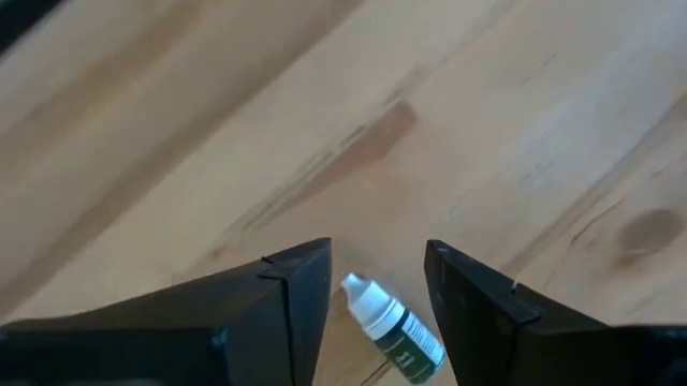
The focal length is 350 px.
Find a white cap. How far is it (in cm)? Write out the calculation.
Location: (373, 305)
Endpoints: (344, 278), (392, 326)
Size in the image = √((392 − 344)² + (326 − 278)²) = 68 px
True size ≈ 2.6 cm
Distance = focal length × true size / size in the image = 350 × 2.6 / 68 = 13.4 cm
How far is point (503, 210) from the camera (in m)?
0.146
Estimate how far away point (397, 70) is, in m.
0.150
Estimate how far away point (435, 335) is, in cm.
14.4
